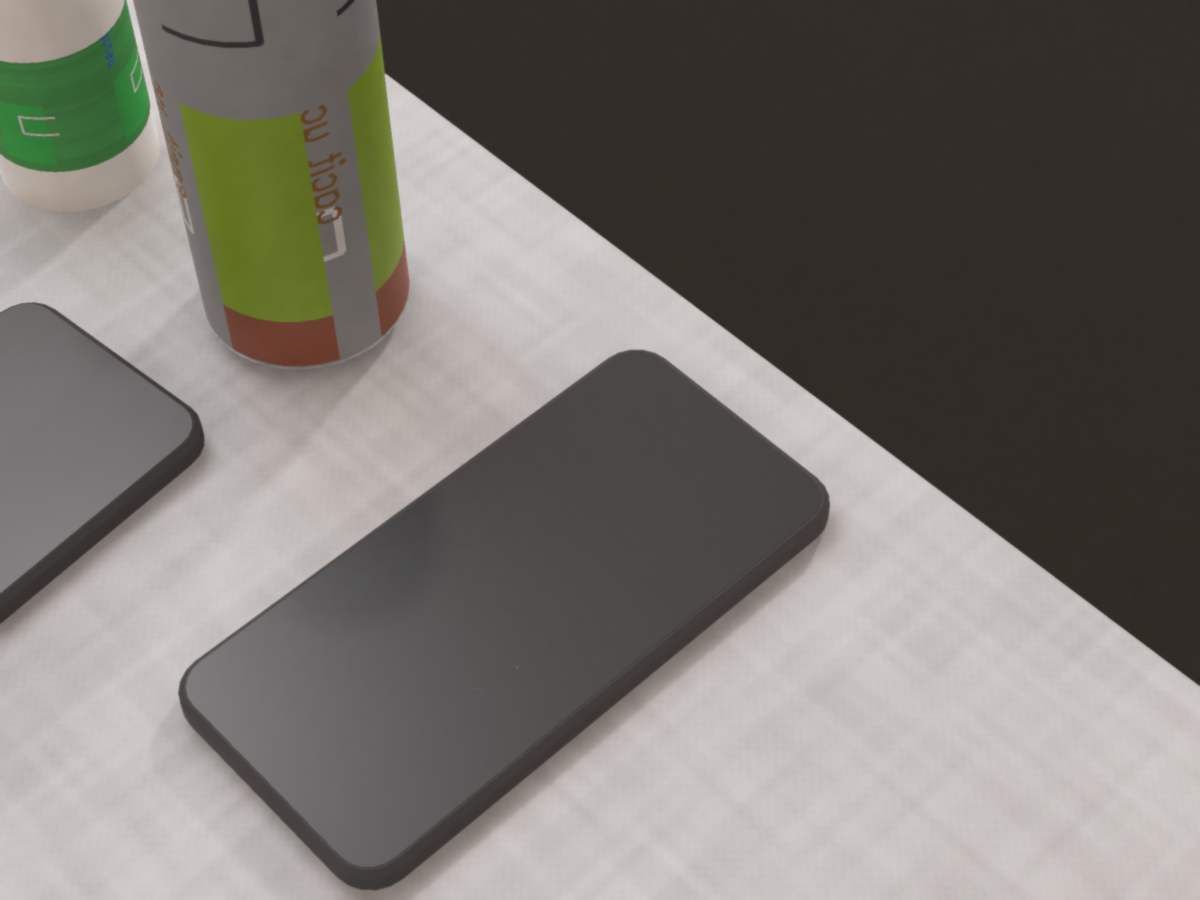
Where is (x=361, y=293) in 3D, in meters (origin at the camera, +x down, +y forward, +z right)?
(-0.038, 0.544, -0.058)

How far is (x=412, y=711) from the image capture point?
49.0 centimetres

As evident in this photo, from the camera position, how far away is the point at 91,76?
565 millimetres

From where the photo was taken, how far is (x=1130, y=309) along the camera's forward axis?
75.5 centimetres

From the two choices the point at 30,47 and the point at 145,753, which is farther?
the point at 30,47

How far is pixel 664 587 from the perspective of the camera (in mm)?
510

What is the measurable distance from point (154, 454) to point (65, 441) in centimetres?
2.3

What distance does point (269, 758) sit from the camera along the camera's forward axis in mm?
483

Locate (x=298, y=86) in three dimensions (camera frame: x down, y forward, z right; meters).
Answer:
(-0.079, 0.484, -0.066)

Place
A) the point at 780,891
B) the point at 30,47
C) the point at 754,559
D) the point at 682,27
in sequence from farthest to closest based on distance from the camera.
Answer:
the point at 682,27 > the point at 30,47 > the point at 754,559 > the point at 780,891

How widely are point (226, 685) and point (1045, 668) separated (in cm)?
18.5

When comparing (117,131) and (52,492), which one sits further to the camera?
(117,131)

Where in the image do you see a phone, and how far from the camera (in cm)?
(500,615), 50.5 cm

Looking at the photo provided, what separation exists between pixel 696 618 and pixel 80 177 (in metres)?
0.21

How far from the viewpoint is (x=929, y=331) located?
2.793 ft

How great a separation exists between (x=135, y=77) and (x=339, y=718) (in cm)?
19.4

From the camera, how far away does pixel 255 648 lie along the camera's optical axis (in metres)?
0.50

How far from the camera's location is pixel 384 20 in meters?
1.04
